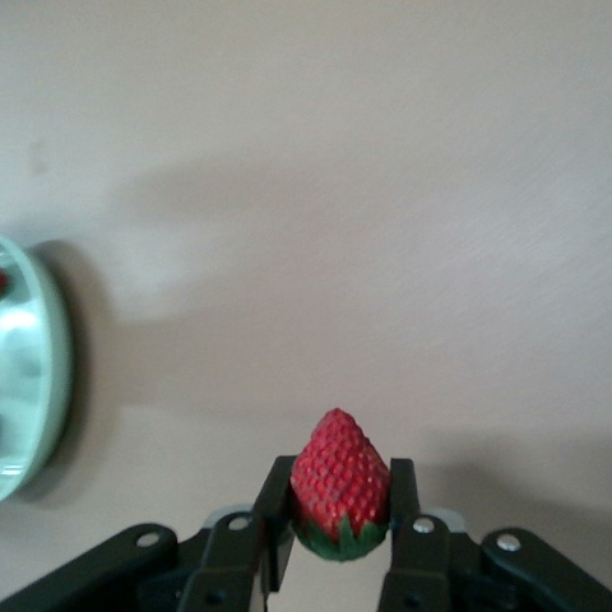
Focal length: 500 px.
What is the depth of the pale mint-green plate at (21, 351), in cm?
34.5
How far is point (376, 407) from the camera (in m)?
0.227
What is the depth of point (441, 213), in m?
0.215
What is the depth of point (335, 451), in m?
0.139
